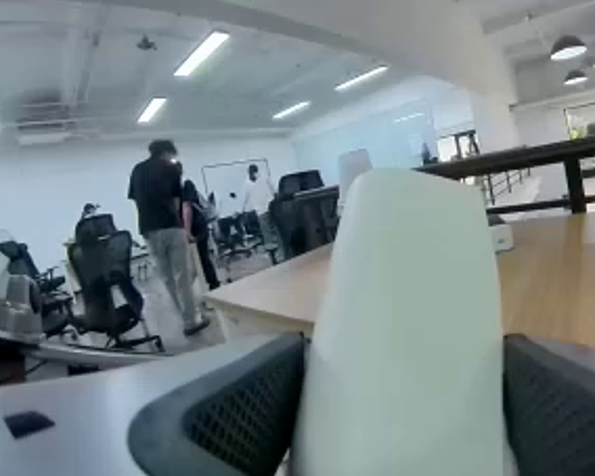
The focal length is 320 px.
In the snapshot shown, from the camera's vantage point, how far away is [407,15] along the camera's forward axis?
2.772m

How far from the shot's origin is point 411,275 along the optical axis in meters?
0.094

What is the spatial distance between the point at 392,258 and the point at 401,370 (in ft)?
0.111

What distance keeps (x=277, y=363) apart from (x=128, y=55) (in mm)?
5385

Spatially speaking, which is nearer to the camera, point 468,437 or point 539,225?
point 468,437

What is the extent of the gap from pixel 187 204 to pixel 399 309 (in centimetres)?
378.2

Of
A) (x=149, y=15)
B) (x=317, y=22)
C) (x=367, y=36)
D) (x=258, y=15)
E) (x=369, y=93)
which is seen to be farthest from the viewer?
(x=369, y=93)

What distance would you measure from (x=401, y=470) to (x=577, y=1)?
19.581 feet

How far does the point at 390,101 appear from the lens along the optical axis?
17.941ft

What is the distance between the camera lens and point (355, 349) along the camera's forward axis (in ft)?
0.289

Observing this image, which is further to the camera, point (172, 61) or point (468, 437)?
point (172, 61)

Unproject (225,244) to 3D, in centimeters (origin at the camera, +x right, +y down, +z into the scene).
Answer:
(-127.6, 12.0, 582.3)

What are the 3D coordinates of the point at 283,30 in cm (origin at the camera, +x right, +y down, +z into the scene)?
(-17.3, -146.6, 203.0)

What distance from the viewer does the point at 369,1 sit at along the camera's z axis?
239.5 centimetres

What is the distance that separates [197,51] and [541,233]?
13.289 feet

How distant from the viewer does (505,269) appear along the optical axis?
62.8cm

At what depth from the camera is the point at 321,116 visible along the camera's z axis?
244.11 inches

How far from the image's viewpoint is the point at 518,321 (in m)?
0.423

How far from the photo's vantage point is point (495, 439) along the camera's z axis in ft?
0.223

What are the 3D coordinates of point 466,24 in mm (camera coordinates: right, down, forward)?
(2503, -3400, 3784)

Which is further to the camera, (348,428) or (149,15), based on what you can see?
(149,15)

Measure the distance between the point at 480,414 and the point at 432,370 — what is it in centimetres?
1.8

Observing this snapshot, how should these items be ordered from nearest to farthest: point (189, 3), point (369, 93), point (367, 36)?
1. point (189, 3)
2. point (367, 36)
3. point (369, 93)
